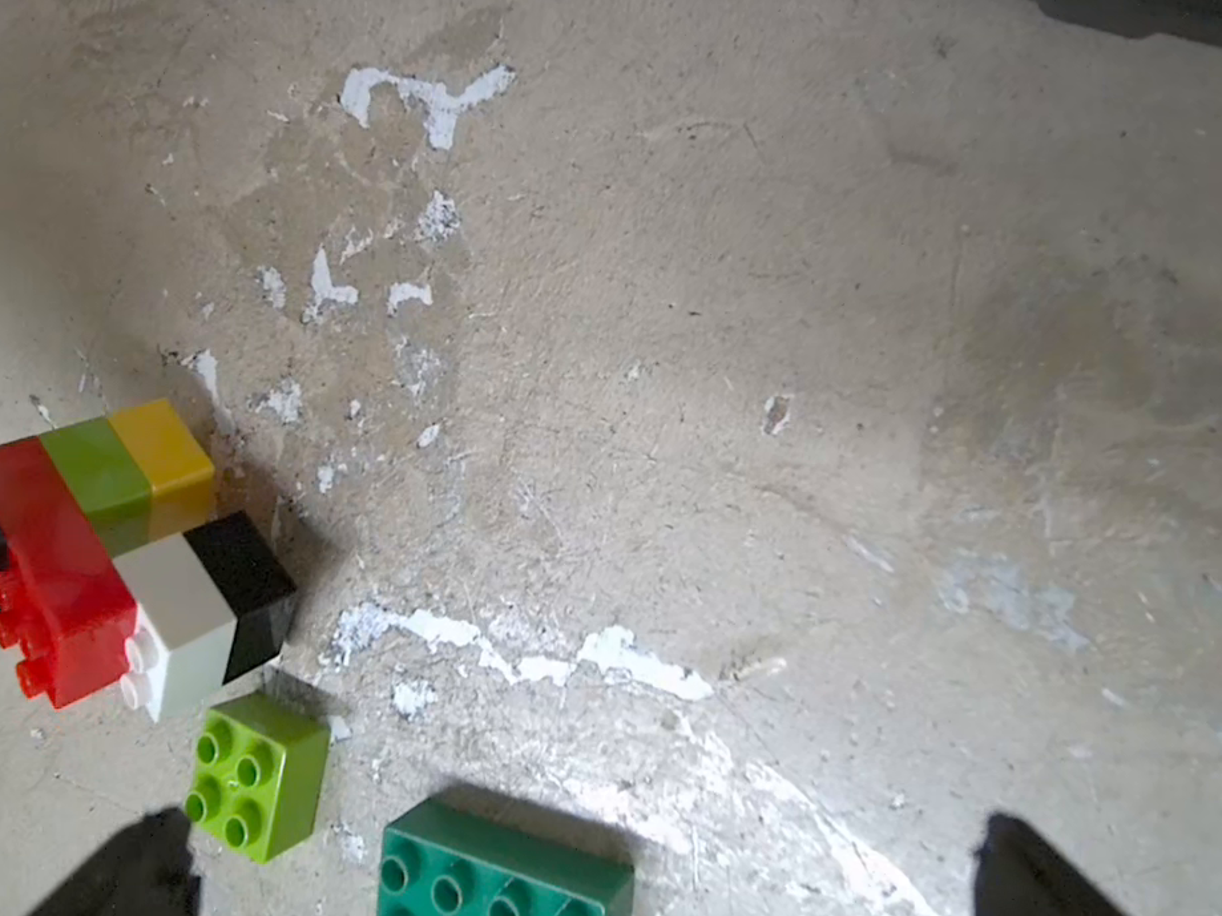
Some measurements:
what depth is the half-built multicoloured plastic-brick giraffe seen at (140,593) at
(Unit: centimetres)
It's 23.8 centimetres away.
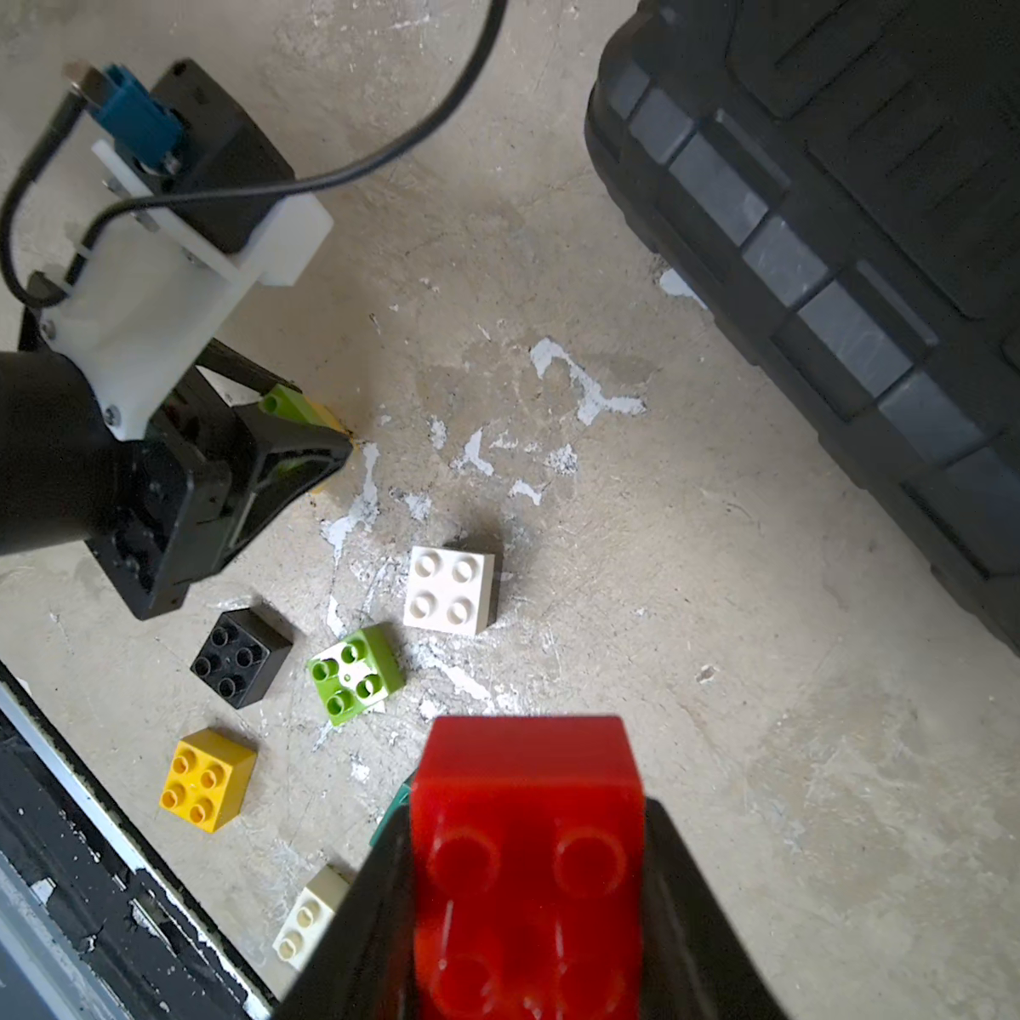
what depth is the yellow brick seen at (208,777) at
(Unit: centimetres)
It's 27.4 centimetres away.
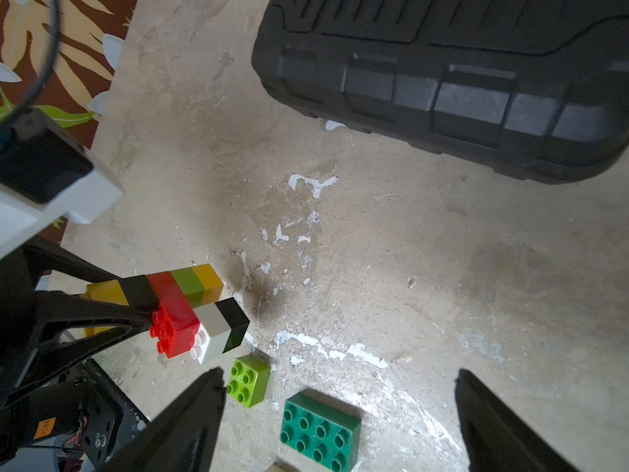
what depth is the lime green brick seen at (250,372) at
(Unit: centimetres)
It's 24.9 centimetres away.
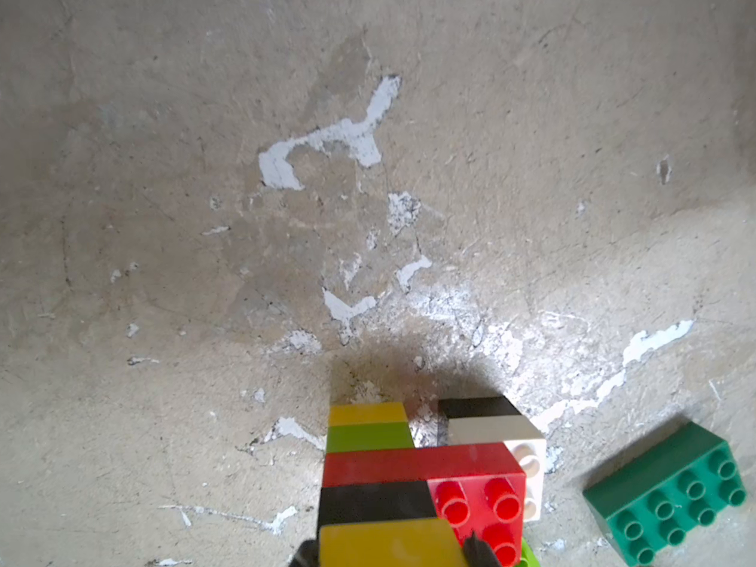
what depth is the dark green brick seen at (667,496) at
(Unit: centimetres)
It's 18.1 centimetres away.
